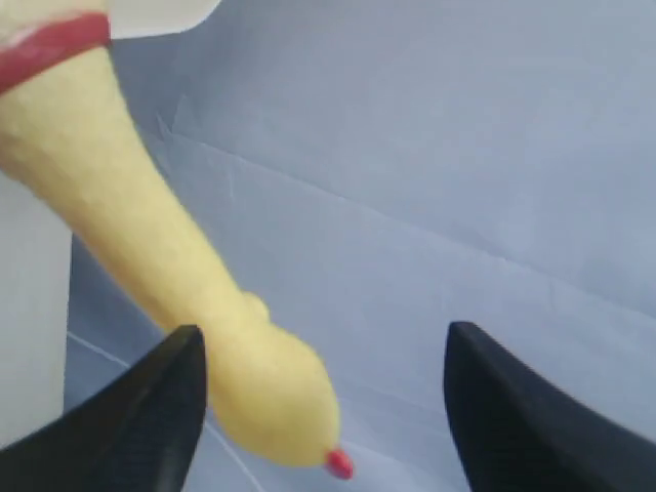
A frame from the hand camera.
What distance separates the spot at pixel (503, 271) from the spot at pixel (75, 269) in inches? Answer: Straight line: 20.4 in.
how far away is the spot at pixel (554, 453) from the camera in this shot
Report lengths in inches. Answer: It's roughly 2.6 in from the lens.
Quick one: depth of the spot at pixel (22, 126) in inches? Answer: The depth is 4.3 in.
